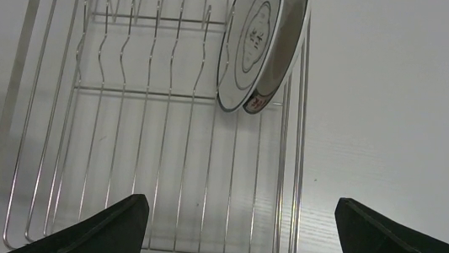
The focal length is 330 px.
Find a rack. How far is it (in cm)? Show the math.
Position in the image: (118, 117)
Opposite edges: (6, 104), (304, 132)
Size in pixels = √((304 - 6)² + (132 - 104)²) = 299 px
Actual size ≈ 40.7 cm
Depth = focal length × actual size / size in pixels = 330 × 40.7 / 299 = 44.9 cm
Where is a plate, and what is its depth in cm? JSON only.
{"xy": [257, 10], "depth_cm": 36.7}
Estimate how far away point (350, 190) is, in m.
0.425
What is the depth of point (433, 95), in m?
0.450
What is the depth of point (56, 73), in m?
0.458
